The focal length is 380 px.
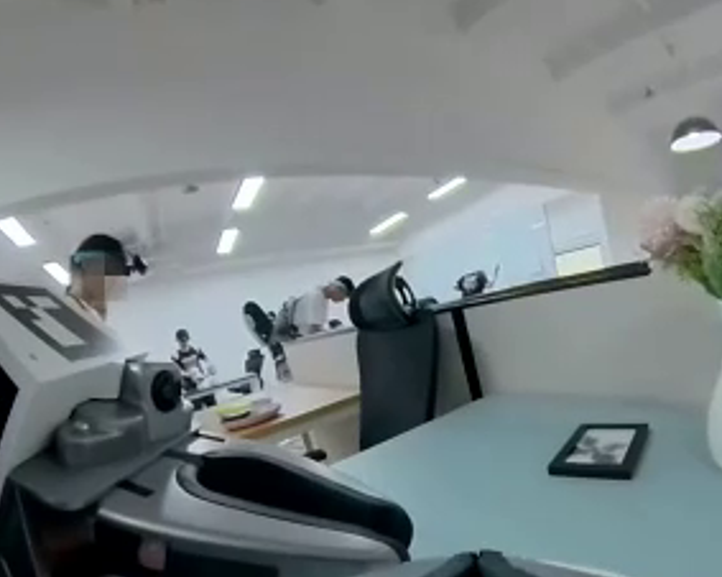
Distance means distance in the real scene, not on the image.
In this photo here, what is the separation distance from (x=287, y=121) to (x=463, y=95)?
157.6 centimetres

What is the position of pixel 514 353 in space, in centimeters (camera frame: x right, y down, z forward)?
(35.3, 14.7, 84.2)

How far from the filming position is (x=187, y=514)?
0.11 m

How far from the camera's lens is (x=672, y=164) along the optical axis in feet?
13.63

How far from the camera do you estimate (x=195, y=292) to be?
5.47 metres

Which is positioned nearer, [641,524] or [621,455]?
[641,524]

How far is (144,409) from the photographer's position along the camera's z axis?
149mm

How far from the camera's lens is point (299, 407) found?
152.7 cm

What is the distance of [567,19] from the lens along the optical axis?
304.5 cm

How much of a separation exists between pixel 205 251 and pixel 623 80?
560.7cm

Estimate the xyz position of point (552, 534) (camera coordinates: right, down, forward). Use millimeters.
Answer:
(181, 247, 301)

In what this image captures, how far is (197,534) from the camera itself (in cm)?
10.4

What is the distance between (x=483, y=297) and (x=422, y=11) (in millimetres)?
3351

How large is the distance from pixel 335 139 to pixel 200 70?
101.3 centimetres

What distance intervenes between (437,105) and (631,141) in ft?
9.43

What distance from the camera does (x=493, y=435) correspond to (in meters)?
0.62

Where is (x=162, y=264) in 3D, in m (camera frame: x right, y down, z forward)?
(-2.702, -0.384, 5.354)

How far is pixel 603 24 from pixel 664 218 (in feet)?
13.51

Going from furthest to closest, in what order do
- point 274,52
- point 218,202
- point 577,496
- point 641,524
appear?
point 218,202
point 274,52
point 577,496
point 641,524

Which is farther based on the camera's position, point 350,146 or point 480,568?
point 350,146

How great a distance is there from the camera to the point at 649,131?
3.85 m

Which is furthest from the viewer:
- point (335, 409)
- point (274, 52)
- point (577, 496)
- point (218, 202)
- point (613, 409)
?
point (218, 202)

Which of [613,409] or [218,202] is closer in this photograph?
[613,409]
